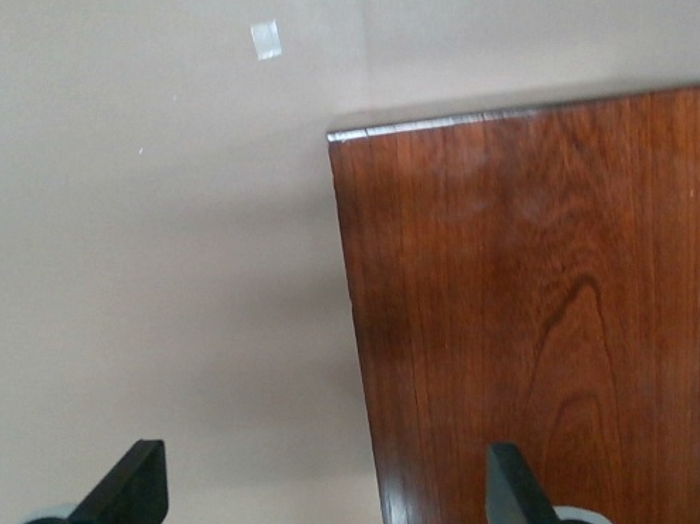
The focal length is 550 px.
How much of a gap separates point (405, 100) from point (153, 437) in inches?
18.73

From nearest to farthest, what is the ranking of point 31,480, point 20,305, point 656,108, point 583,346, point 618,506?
point 656,108 < point 583,346 < point 618,506 < point 20,305 < point 31,480

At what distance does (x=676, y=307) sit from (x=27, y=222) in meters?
0.594

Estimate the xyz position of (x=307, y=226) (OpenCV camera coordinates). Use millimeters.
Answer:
(-44, -36, 566)

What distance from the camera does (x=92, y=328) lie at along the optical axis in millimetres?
603

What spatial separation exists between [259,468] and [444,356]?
0.377 meters

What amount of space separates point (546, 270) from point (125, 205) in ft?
1.368

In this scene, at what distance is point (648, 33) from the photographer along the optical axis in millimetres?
505

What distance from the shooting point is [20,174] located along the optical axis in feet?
1.808

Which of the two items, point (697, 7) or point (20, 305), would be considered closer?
point (697, 7)

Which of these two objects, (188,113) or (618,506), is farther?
(188,113)

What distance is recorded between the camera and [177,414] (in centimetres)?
63.6

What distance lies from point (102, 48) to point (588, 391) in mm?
514

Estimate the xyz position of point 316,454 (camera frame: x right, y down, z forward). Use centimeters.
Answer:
(-4.0, 22.8, 65.1)

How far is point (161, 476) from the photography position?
19.6 cm

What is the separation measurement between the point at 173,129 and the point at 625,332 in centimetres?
43.5

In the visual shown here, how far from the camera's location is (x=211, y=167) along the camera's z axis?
548 mm

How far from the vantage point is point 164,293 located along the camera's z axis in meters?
0.589

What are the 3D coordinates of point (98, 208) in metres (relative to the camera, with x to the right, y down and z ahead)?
(-0.259, -0.055, 0.561)

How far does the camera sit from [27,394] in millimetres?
630

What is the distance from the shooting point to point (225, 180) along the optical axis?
1.808ft

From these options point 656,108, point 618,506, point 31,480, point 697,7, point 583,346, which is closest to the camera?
point 656,108

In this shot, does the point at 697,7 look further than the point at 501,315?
Yes
